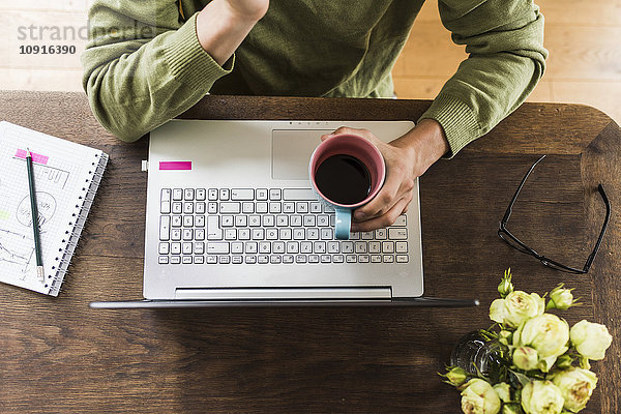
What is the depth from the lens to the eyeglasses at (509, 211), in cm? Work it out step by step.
Edge pixels: (512, 194), (603, 241)
Actual size across the view ≈ 16.8 cm
Apparent size = sqrt((603 - 512)^2 + (241 - 194)^2) = 102 px
Focal length ≈ 490 px
Distance = focal length * actual size / apparent size = 490 * 16.8 / 102 = 80.7 cm
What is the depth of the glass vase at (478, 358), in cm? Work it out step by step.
Edge pixels: (449, 361), (502, 361)
Actual size across the view ≈ 8.1 cm
Apparent size = 502 - 449 = 53 px
Distance = focal length * actual size / apparent size = 490 * 8.1 / 53 = 74.9 cm
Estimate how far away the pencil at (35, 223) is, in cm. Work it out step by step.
Edge pixels: (28, 149), (41, 281)
Actual size across the view ≈ 20.5 cm
Apparent size = sqrt((41 - 28)^2 + (281 - 149)^2) = 133 px
Distance = focal length * actual size / apparent size = 490 * 20.5 / 133 = 75.5 cm
